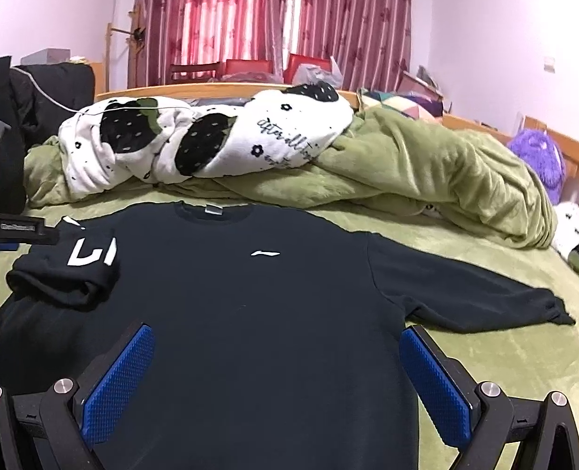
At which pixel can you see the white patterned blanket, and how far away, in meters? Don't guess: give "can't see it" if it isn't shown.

<206, 145>, 0.592 m

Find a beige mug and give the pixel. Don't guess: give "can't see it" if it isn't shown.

can't see it

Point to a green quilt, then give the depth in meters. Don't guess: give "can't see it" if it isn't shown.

<450, 169>, 0.560 m

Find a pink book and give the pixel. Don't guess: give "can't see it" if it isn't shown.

can't see it

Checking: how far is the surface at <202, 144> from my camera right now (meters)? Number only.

0.595

